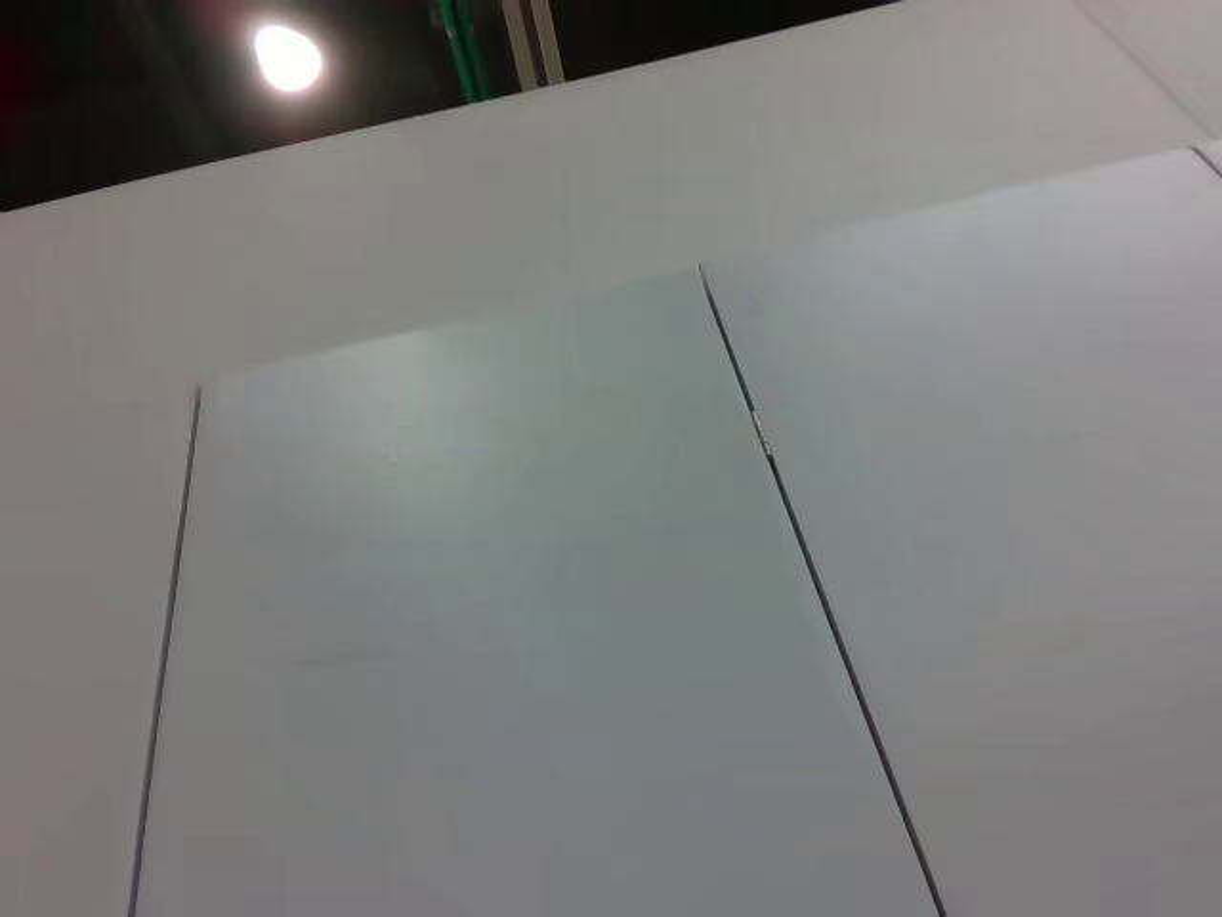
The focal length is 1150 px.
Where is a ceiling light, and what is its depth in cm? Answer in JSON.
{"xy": [291, 58], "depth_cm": 287.7}
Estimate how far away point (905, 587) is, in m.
0.67
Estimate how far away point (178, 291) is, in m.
1.02
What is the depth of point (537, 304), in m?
0.93
